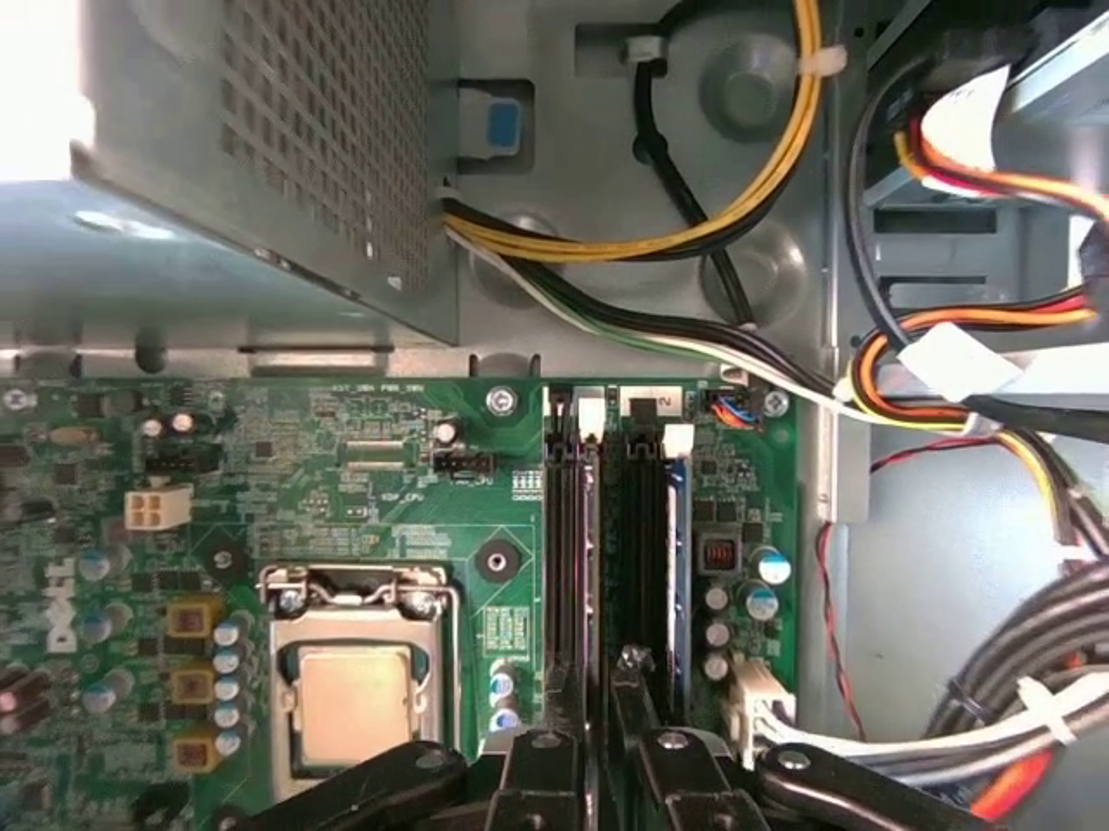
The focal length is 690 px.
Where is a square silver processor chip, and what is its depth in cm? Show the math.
Pixel: (352, 714)
Edge pixels: (297, 706), (411, 706)
Apparent span = 411 - 297 = 114 px
True span ≈ 3.1 cm
Depth = focal length * true span / apparent span = 690 * 3.1 / 114 = 18.8 cm
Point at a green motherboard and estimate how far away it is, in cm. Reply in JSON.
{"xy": [260, 566], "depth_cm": 18.6}
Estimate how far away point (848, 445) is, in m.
0.188
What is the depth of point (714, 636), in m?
0.173
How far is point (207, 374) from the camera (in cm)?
19.0
